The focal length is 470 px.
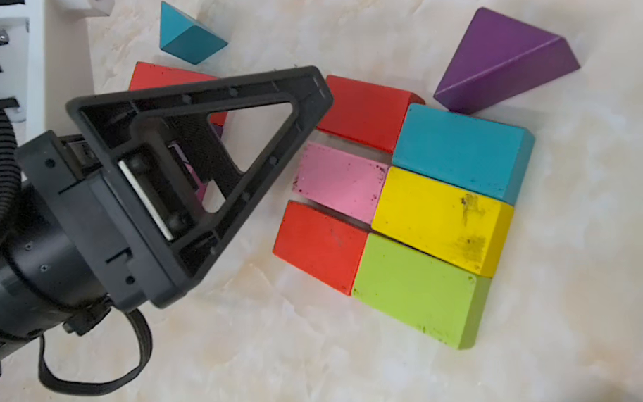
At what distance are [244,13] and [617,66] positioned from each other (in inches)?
10.36

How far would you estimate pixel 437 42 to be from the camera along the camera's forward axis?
23.9cm

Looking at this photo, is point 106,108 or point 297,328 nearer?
point 106,108

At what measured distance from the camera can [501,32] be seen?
0.182 metres

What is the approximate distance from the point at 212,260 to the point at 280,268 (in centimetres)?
11.8

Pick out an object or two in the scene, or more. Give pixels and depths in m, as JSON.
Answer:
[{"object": "green brick", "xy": [420, 290], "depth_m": 0.206}]

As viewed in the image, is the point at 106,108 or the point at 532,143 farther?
the point at 532,143

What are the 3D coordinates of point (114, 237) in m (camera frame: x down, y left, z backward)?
(0.011, 0.067, -0.172)

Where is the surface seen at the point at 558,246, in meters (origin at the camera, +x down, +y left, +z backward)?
(0.017, -0.098, -0.183)

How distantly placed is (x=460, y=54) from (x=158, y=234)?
13.4 centimetres

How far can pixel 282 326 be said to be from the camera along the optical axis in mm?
278

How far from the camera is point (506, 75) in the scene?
185 mm

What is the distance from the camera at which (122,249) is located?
17.2cm

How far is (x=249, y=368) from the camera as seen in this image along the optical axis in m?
0.290

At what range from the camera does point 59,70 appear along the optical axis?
0.196m

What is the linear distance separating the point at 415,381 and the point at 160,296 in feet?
0.385

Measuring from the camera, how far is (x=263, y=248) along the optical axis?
30.0cm
